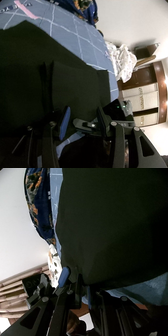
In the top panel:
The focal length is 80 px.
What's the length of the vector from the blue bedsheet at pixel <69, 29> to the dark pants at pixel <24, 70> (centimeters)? Roughly 23.3 centimeters.
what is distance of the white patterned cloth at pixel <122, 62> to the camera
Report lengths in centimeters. 99.9 centimeters, roughly.
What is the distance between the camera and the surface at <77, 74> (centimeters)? About 19.4 centimeters.
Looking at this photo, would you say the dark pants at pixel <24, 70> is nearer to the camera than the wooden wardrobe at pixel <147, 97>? yes
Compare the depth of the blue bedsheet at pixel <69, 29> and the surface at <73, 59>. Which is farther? The blue bedsheet at pixel <69, 29> is further.
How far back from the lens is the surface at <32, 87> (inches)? The camera is 4.0 inches from the surface at <32, 87>.
